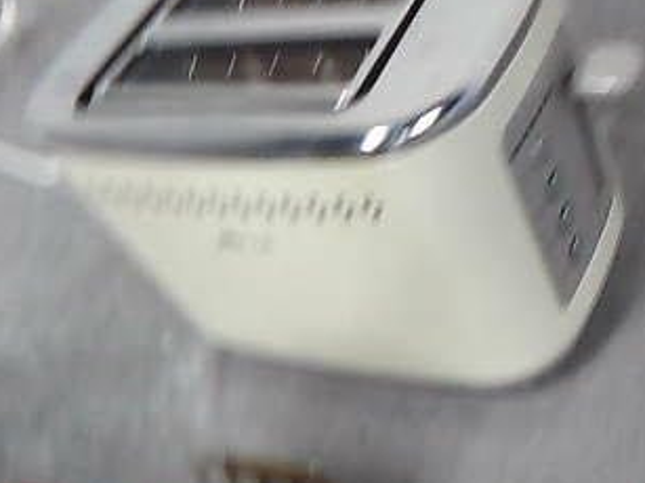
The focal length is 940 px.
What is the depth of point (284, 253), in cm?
43.1
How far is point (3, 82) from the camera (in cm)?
90.8
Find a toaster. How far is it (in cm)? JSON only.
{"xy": [337, 141], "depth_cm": 35.9}
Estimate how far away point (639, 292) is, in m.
0.498
